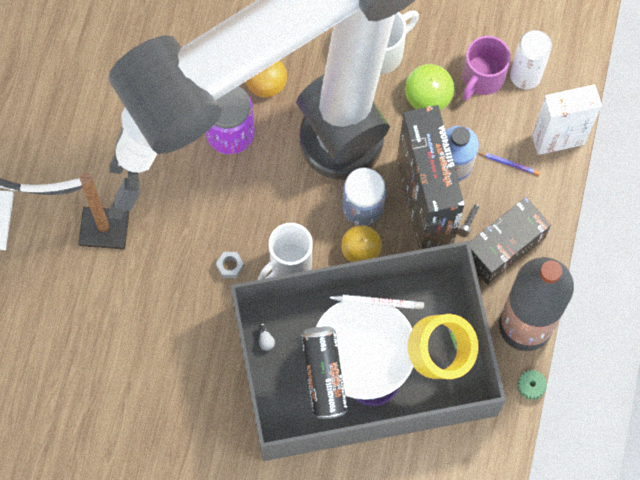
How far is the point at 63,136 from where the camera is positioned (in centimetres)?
288.1

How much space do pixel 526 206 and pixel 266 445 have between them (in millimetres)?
576

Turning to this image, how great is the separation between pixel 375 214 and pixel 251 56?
599 mm

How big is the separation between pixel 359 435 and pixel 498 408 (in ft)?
0.724

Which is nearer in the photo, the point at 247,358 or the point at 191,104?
the point at 191,104

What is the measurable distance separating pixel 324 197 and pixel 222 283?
8.77 inches

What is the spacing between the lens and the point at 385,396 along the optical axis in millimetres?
2737

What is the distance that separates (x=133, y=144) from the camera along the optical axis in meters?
2.341

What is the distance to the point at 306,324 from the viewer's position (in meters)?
2.783

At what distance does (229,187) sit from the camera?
2.856 metres

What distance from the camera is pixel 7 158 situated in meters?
2.869

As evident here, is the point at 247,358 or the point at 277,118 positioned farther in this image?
the point at 277,118

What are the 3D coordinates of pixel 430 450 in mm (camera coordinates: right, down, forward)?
(175, 333, 2726)

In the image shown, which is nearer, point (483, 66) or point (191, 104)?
point (191, 104)

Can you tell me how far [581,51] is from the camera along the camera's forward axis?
293.4cm

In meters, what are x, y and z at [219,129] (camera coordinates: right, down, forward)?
(-0.162, -0.178, 2.770)

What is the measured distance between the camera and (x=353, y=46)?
2454 mm
